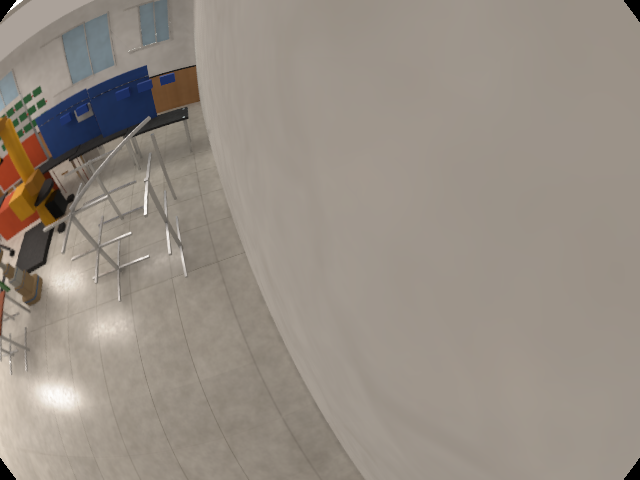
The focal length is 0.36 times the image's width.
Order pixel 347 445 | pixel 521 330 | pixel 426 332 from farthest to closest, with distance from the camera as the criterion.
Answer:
pixel 347 445 → pixel 426 332 → pixel 521 330

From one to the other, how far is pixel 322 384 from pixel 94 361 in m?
3.12

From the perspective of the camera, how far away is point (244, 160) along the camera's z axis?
1.05m

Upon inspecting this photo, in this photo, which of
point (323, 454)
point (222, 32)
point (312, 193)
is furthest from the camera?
point (323, 454)

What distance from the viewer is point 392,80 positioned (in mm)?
192

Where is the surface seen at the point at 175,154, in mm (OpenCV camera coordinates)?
(-3152, -1865, 4176)

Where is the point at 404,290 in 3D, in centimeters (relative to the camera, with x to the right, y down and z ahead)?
(11.3, 6.8, 29.4)

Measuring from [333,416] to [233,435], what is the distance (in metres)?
1.33

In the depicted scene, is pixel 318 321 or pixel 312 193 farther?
pixel 318 321

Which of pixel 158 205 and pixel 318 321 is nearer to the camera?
pixel 318 321

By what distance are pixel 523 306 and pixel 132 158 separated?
19.229 ft

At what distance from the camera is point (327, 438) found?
185.4cm

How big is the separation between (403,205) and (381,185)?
0.04m

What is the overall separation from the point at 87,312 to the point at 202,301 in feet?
6.56

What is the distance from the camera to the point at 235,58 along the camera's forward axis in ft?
2.28

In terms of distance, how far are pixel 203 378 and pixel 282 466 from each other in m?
1.31

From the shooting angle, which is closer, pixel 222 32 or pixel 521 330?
pixel 521 330

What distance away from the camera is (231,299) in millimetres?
2656

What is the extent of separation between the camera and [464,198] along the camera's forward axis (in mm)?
175

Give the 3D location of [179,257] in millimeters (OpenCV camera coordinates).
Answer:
(-1970, 245, 2857)

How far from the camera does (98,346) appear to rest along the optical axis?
185.7 centimetres

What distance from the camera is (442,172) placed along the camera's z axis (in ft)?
0.61

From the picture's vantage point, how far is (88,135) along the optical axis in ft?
9.69
